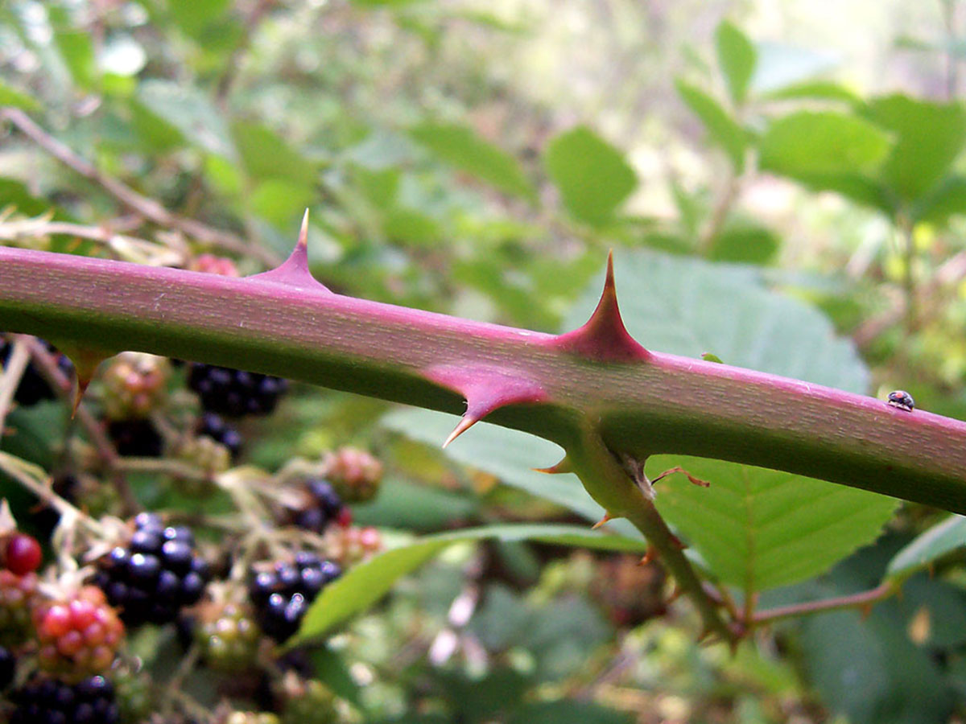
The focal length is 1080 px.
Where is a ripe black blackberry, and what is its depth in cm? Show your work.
Position in the image: (153, 573)
Endpoints: (117, 606), (192, 535)
Span in the image = √((192 − 117)² + (606 − 535)²) = 103 px
Real span ≈ 1.8 cm
Distance = focal length × real span / span in the image = 1080 × 1.8 / 103 = 18.9 cm
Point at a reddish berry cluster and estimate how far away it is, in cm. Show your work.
Position in the image: (77, 634)
Endpoints: (38, 664), (112, 608)
Span in the image = √((112 − 38)² + (664 − 608)²) = 93 px
Real span ≈ 1.5 cm
Distance = focal length × real span / span in the image = 1080 × 1.5 / 93 = 17.4 cm
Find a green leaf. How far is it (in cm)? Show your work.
Position in the image: (423, 550)
Endpoints: (290, 643), (643, 541)
Span in the image = √((643 − 290)² + (643 − 541)²) = 367 px
Real span ≈ 6.4 cm
Distance = focal length × real span / span in the image = 1080 × 6.4 / 367 = 18.8 cm
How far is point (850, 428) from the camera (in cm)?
12.8
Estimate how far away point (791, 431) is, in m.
0.13
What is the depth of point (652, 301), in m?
0.26
